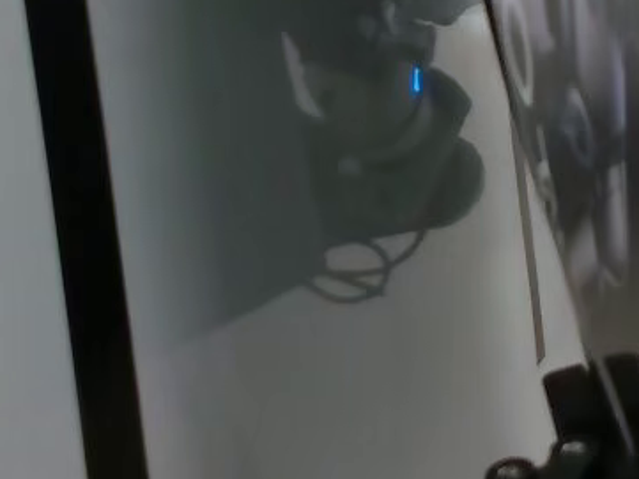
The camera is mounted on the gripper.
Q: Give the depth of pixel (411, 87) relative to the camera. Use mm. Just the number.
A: 331
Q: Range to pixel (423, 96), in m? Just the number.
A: 0.342
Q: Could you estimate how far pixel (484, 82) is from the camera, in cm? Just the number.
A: 41.2
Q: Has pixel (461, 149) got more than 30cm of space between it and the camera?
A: Yes
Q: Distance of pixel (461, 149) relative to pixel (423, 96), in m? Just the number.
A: 0.041
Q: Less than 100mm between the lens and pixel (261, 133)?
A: No
